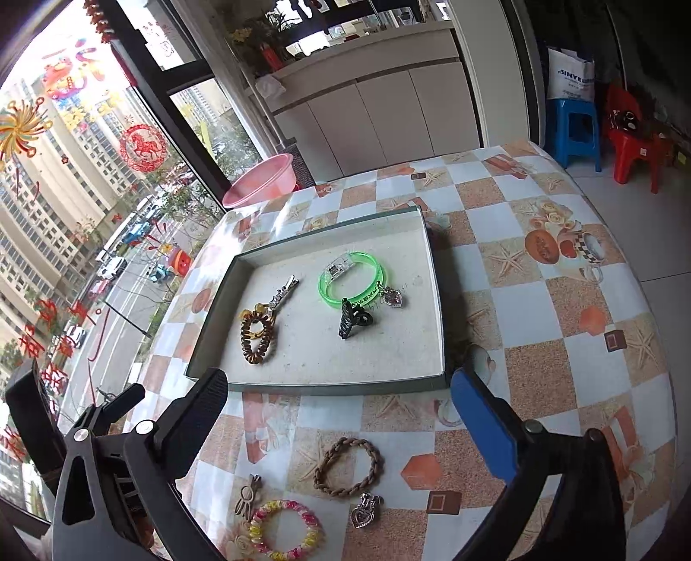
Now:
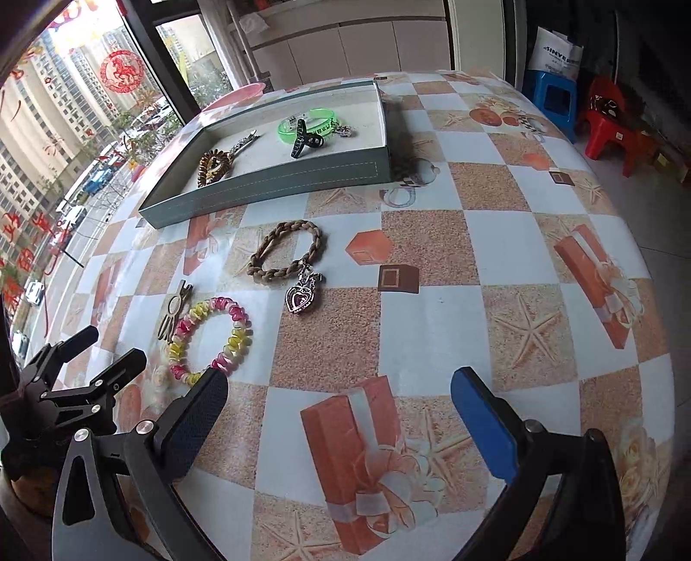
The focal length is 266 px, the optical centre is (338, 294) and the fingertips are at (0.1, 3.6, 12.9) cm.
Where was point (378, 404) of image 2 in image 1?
out of view
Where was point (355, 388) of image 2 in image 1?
out of view
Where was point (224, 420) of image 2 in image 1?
out of view
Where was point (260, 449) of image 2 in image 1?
out of view
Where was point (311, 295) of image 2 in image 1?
[371, 515]
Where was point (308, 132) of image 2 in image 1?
[354, 306]
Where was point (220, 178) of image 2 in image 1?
[266, 350]
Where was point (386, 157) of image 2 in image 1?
[443, 379]
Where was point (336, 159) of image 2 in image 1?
[392, 381]
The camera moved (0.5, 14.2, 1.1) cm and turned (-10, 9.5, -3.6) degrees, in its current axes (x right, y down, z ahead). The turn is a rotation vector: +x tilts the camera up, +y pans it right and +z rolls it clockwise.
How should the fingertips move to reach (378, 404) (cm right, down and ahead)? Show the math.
In image 1: out of view, so can't triangulate
Estimated depth ≈ 13.1 cm
Right of the camera ≈ 2.1 cm
Down from the camera ≈ 5.8 cm
Offset = (right, down, depth) − fingertips = (2.1, 5.8, 13.1) − (0.1, 3.6, 12.9) = (2.0, 2.2, 0.2) cm
Is that point where the fingertips would close? no
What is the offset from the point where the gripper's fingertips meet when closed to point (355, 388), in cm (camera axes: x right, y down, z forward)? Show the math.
In image 1: out of view, so can't triangulate
Estimated depth ≈ 13.8 cm
Right of the camera ≈ 0.9 cm
Down from the camera ≈ 5.1 cm
Offset = (right, down, depth) − fingertips = (0.9, 5.1, 13.8) − (0.1, 3.6, 12.9) = (0.8, 1.5, 0.9) cm
Is that point where the fingertips would close? maybe
